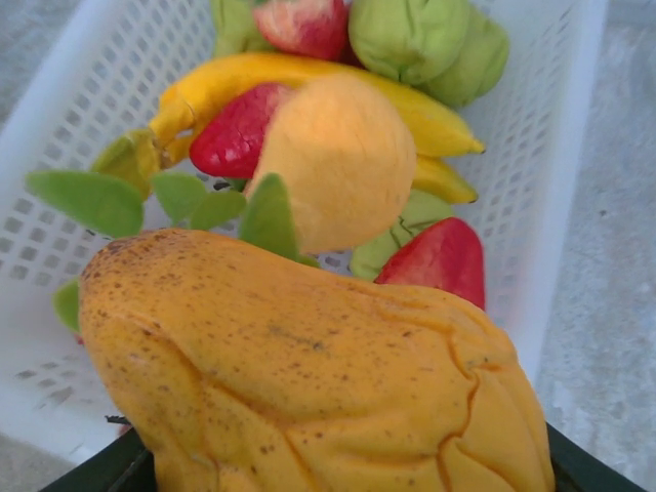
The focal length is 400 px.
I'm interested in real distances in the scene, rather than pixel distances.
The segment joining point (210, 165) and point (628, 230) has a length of 30.2 cm.
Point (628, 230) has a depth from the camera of 29.9 cm.
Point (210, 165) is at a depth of 21.7 cm.
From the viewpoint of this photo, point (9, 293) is 19.8 cm away.
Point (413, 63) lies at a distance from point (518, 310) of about 14.2 cm.
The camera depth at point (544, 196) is 19.1 cm.
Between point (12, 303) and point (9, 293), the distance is 0.6 cm.
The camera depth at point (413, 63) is 22.1 cm.
